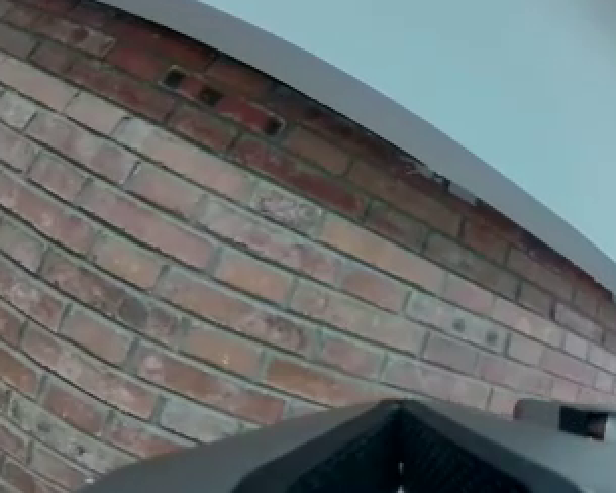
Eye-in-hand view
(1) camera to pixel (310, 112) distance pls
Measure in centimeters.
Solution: 51.0 cm.
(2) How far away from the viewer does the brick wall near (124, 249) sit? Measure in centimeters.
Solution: 44.1 cm.
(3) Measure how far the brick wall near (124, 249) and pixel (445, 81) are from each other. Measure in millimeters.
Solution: 529 mm.
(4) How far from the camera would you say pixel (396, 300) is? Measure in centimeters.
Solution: 48.1 cm.
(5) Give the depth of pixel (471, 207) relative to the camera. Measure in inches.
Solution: 20.7 in.
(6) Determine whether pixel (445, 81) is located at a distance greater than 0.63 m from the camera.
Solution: No.
